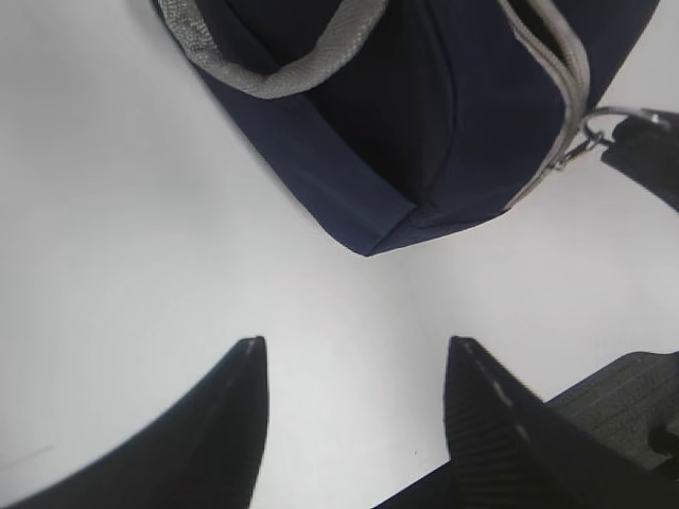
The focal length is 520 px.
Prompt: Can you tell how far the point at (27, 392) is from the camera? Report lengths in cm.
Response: About 33.4 cm.

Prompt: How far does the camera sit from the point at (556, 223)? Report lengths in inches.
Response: Depth: 17.2 in.

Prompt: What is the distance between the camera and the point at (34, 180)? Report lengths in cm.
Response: It's 33.2 cm away.

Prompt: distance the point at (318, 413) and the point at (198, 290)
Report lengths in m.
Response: My estimate is 0.126 m.

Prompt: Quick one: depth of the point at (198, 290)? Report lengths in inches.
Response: Somewhere near 14.2 in.

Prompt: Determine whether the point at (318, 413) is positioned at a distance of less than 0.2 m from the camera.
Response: no

